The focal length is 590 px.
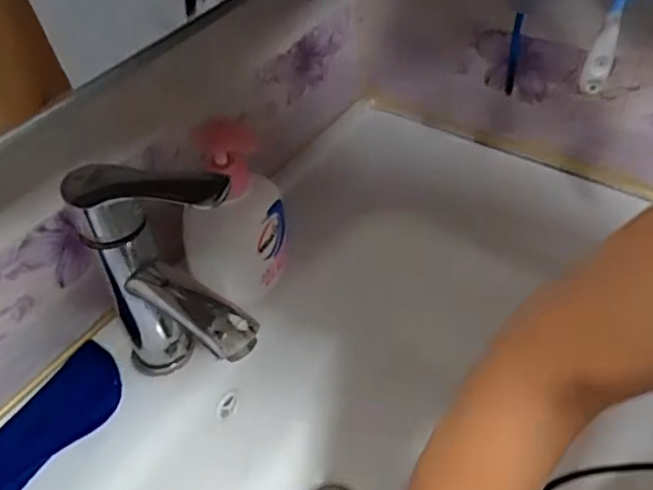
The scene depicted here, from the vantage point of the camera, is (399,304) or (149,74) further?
(399,304)

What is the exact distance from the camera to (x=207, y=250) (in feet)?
1.559

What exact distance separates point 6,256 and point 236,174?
0.176 m

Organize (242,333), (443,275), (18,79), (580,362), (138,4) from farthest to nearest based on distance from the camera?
(138,4)
(443,275)
(18,79)
(242,333)
(580,362)

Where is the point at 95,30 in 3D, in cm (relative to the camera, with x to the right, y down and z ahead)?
(-41.8, -38.7, 106.4)

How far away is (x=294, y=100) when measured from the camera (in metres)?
0.667

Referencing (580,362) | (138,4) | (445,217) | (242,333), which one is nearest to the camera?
(580,362)

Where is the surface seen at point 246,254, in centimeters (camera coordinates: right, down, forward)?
(-6.4, 0.8, 47.2)

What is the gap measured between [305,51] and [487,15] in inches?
7.82

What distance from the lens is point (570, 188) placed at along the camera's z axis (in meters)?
0.642

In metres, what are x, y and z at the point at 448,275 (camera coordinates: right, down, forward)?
(0.122, 0.030, 0.583)

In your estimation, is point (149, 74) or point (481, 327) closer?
point (149, 74)

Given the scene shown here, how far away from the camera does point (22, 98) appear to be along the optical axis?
0.512 metres

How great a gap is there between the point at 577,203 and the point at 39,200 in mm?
523

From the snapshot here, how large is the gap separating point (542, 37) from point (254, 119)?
307 mm

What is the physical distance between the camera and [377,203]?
679 millimetres

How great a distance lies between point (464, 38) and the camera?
2.093ft

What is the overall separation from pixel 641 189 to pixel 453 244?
20.7 cm

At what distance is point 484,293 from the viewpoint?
0.587 m

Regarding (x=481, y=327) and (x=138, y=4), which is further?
(x=138, y=4)

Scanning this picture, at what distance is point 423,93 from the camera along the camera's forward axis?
2.672 feet

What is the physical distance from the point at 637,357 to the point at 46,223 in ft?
1.296

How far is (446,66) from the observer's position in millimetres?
726
